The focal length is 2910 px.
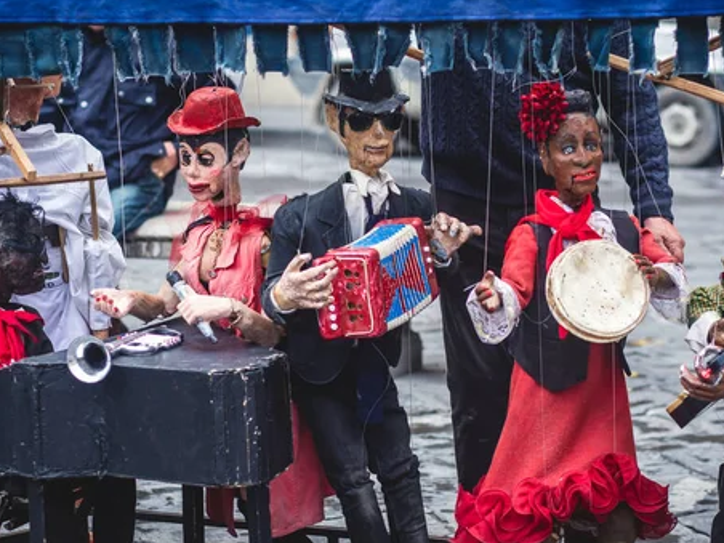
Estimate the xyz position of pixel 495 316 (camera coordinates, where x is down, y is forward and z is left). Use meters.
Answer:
(0.13, 8.46, -0.39)

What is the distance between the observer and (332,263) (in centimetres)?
830

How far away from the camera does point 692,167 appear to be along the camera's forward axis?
31.3 m

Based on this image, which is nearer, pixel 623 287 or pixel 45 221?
pixel 623 287

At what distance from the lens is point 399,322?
8587mm

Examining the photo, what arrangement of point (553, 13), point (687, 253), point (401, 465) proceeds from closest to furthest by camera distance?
point (553, 13) → point (401, 465) → point (687, 253)

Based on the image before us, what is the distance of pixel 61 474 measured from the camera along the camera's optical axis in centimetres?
819

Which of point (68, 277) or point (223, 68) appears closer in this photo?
point (223, 68)

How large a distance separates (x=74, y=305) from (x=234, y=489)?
2014 mm

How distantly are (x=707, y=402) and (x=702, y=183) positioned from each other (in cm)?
2120

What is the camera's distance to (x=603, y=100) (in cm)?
1006

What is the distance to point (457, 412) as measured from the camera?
10273 millimetres

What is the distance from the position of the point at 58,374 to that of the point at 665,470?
5.18 metres

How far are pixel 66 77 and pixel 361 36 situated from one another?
1035 mm

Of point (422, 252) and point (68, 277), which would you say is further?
point (68, 277)

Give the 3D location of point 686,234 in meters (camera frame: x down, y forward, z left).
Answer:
(-0.30, 23.78, -2.65)

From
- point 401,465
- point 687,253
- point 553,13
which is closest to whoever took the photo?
point 553,13

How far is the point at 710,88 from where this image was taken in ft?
30.9

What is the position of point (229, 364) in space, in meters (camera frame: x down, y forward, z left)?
(0.26, 8.07, 0.37)

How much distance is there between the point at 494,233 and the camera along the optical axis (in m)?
10.0

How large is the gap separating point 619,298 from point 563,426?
0.52 m

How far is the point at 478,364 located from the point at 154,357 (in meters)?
2.10

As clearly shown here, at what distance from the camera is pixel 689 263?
21.4 m
